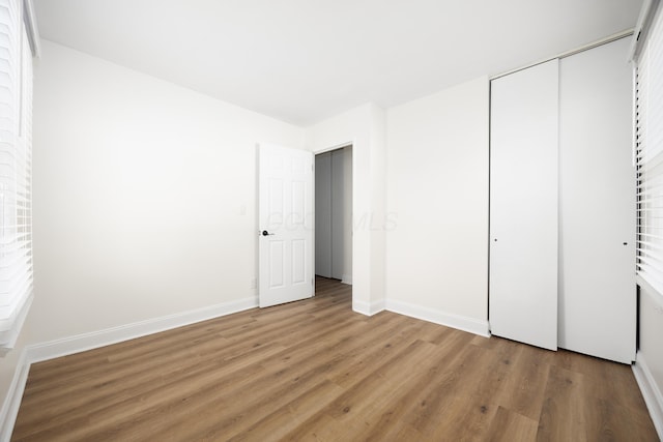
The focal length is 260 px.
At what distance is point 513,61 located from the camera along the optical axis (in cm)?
244

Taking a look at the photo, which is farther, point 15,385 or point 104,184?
point 104,184

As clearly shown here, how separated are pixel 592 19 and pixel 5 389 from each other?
14.6ft

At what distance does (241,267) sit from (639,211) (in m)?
3.86

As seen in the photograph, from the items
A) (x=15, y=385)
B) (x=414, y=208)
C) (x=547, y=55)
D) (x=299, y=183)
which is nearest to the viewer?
(x=15, y=385)

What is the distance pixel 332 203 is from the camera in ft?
17.4

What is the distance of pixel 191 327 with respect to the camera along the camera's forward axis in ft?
9.28

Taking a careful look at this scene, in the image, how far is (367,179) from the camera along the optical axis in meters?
3.35

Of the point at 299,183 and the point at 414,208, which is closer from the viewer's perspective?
the point at 414,208

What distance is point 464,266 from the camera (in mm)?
2816

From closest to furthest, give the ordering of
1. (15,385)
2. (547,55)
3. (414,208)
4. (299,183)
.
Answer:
(15,385), (547,55), (414,208), (299,183)

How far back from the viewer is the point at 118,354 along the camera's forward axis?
7.36 ft

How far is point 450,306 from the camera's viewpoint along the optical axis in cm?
290

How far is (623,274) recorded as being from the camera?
208 cm

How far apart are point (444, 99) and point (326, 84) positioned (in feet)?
4.40

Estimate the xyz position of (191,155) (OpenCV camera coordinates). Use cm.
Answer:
(-159, -74, 298)

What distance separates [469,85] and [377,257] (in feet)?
7.17

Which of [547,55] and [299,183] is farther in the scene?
[299,183]

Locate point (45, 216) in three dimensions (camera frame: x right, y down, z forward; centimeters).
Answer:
(-235, -3, 215)

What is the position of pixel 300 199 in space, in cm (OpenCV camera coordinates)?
(-45, -32, 390)

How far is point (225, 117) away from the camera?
3.27 m

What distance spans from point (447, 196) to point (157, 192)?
123 inches

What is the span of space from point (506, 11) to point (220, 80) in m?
2.60
